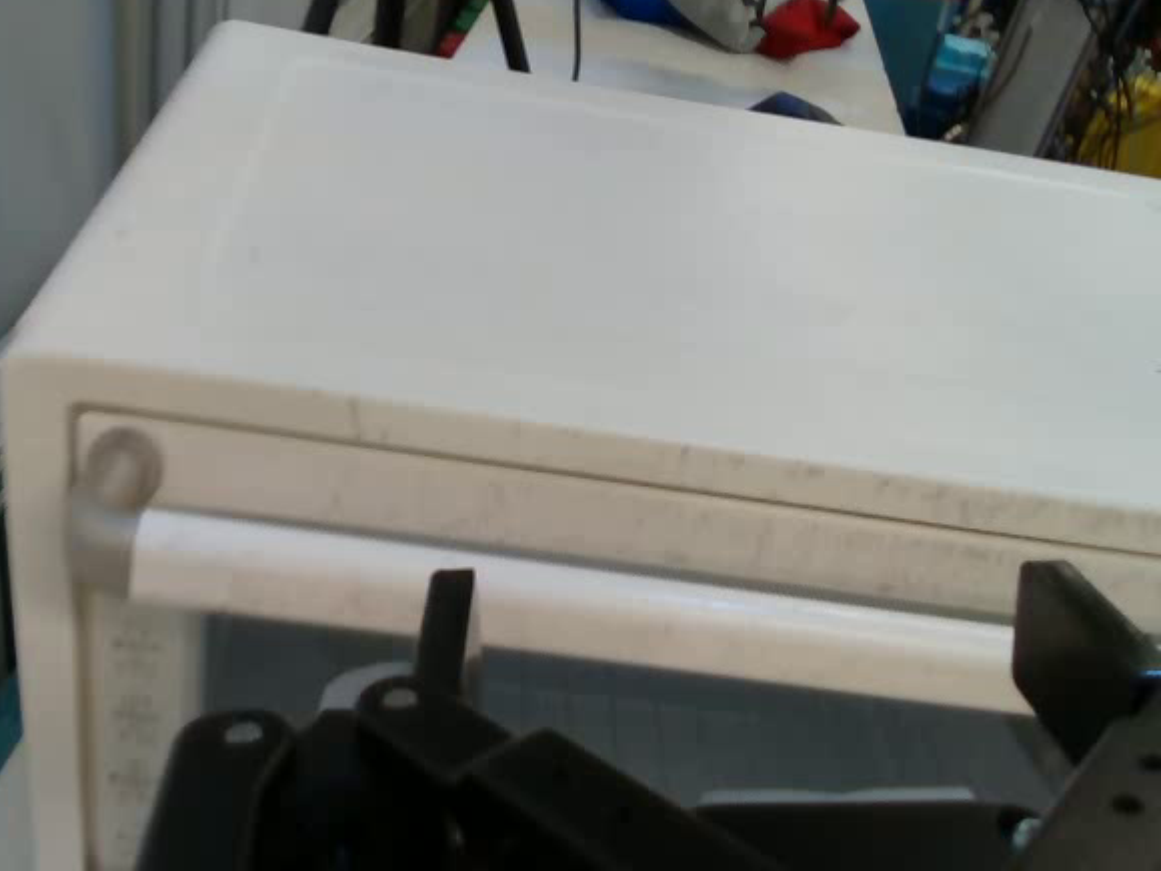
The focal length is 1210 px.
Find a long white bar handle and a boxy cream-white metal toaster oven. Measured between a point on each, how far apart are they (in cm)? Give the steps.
Long white bar handle: at (583, 601), depth ≈ 33.1 cm
Boxy cream-white metal toaster oven: at (641, 293), depth ≈ 44.5 cm
Offset in the image plane ≈ 9.7 cm
Depth offset = 44.5 - 33.1 = 11.4 cm
Total distance = √(offset in the image plane² + depth offset²) = √(9.7² + 11.4²) = 15.0 cm
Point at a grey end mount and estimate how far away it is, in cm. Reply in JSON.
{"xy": [119, 491], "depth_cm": 33.8}
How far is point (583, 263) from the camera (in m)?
0.457
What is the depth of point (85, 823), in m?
0.433
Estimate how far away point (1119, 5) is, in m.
1.960
